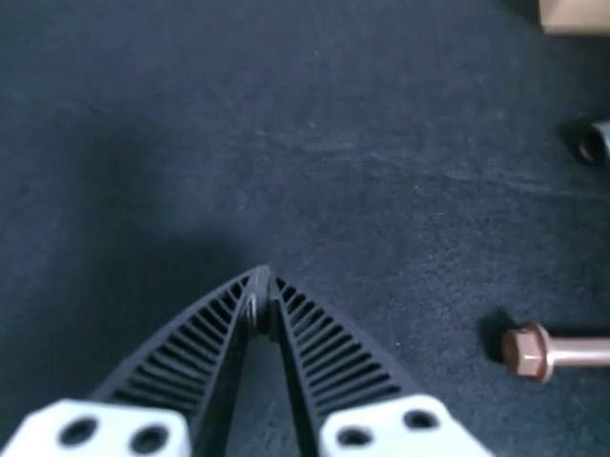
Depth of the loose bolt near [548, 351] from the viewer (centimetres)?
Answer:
13.6 centimetres
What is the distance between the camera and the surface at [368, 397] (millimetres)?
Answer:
84 millimetres
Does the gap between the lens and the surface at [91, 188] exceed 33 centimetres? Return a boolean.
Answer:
false
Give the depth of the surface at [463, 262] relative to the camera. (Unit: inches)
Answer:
6.5 inches
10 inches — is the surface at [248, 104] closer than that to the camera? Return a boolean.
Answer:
true
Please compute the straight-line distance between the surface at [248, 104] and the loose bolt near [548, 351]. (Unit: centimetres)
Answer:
15.1 centimetres
